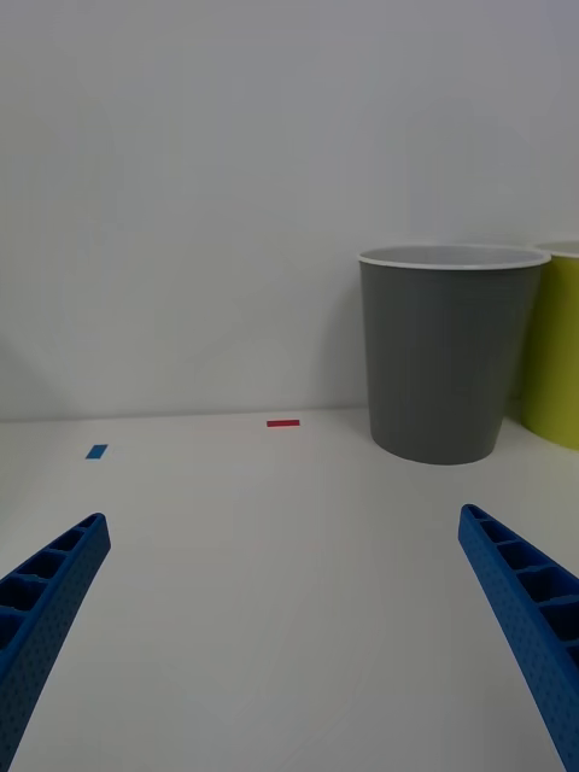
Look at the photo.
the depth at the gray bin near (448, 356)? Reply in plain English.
47.7 cm from the camera.
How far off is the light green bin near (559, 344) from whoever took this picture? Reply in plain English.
The light green bin near (559, 344) sits about 53.8 cm away.
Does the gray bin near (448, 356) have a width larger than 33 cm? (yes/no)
No
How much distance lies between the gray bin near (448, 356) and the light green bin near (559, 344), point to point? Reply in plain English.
My estimate is 16.2 cm.
